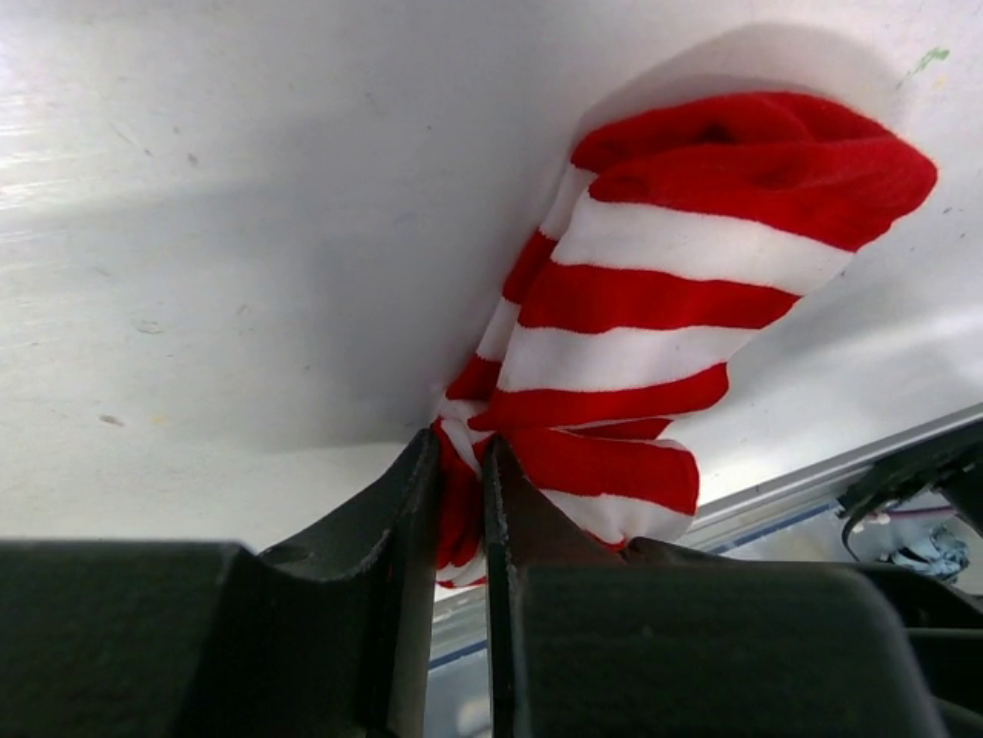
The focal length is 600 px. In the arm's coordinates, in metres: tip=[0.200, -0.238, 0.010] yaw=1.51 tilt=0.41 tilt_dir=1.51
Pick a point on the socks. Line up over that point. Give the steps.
Socks: pixel (661, 308)
Spot straight below the gripper: (465, 444)
Gap right in the picture ≈ 0.045 m
Gap up in the picture ≈ 0.035 m
Picture right, in the arm's axes = (cos(yaw), sin(yaw)) = (cos(1.51), sin(1.51)) = (0.061, 0.998)
Picture up, in the arm's axes = (-sin(yaw), cos(yaw)) = (-0.998, 0.061)
Move = gap right × picture right + gap up × picture up = 0.045 × (0.061, 0.998) + 0.035 × (-0.998, 0.061) = (-0.032, 0.047) m
New position = tip + move = (0.200, -0.238) + (-0.032, 0.047) = (0.168, -0.191) m
Length of the move = √((-0.032)² + 0.047²) = 0.057 m
Lined up before the move (within 0.02 m)? 0.057 ≥ 0.02, so no
